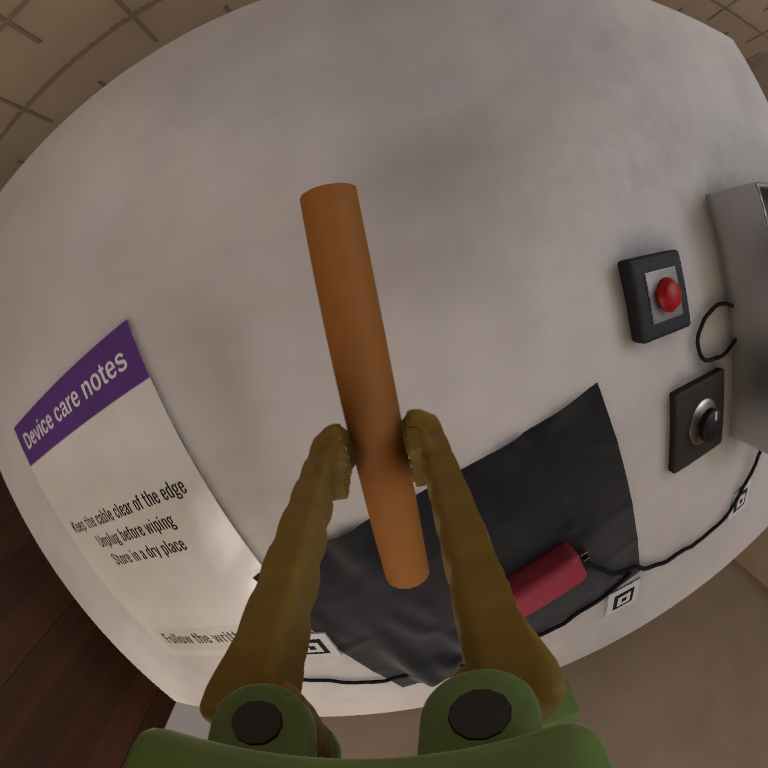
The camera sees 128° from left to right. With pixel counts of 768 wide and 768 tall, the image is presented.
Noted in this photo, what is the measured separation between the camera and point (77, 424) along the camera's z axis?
0.32 meters

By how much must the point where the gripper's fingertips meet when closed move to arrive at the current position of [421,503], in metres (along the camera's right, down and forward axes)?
(0.042, 0.094, 0.167)

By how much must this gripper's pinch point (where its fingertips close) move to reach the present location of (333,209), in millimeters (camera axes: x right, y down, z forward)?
(-19, -105, -36)

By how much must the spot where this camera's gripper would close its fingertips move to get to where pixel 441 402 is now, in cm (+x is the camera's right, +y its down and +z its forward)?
(5.7, -1.2, 14.6)

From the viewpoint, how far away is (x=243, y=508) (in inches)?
13.44

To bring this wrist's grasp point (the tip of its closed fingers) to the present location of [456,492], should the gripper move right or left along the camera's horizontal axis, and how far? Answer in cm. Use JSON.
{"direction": "right", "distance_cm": 2.5}

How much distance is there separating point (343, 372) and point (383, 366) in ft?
0.06

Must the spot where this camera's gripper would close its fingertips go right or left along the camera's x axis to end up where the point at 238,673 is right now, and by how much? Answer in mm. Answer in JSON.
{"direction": "left", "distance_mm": 25}

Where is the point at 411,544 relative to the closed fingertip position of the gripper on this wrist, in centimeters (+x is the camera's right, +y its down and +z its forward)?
(1.8, 5.9, 0.3)

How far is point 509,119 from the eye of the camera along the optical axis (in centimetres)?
25.7

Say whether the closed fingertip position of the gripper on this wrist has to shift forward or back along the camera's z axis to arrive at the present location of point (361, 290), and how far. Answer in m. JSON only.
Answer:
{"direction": "back", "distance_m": 0.026}

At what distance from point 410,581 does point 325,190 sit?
211 millimetres

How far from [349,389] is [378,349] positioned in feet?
0.07

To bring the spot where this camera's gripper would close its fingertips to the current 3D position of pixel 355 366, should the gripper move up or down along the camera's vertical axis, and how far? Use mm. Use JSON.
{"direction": "up", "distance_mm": 37}

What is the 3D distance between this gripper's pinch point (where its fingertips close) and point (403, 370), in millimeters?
147

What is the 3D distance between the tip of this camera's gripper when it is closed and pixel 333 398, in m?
0.15

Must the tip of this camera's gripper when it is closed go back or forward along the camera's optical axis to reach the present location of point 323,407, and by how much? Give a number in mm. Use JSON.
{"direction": "forward", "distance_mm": 146}

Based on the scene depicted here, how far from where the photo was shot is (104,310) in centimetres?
29.2

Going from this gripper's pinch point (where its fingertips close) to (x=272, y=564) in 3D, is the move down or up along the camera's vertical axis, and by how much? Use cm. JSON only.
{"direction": "down", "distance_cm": 1.8}

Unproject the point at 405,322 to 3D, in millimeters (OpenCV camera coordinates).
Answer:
(19, -55, 301)
